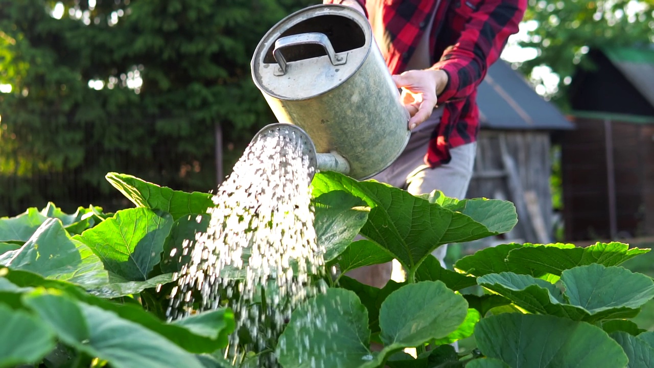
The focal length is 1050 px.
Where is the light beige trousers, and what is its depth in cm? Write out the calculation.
Location: (421, 184)
Edges: (371, 284), (439, 117)
Apparent span = √((439 - 371)² + (284 - 117)²) = 180 px
Real span ≈ 45.5 cm
Depth = focal length · real span / apparent span = 1050 · 45.5 / 180 = 265.4 cm
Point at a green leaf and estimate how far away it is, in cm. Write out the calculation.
Location: (418, 219)
Edges: (314, 193), (510, 228)
Apparent span = √((510 - 314)² + (228 - 193)²) = 199 px
Real span ≈ 30.9 cm
Depth = focal length · real span / apparent span = 1050 · 30.9 / 199 = 163.0 cm
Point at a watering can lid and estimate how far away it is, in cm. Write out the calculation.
Location: (313, 67)
Edges: (254, 79), (369, 26)
Apparent span = √((369 - 254)² + (79 - 26)²) = 127 px
Real span ≈ 23.7 cm
Depth = focal length · real span / apparent span = 1050 · 23.7 / 127 = 195.9 cm
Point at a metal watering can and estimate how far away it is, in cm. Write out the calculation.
Location: (332, 90)
Edges: (285, 18), (382, 169)
Apparent span = √((382 - 285)² + (169 - 18)²) = 179 px
Real span ≈ 33.6 cm
Depth = focal length · real span / apparent span = 1050 · 33.6 / 179 = 197.1 cm
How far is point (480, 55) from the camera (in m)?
2.442
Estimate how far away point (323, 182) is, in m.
1.716
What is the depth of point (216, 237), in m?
1.645
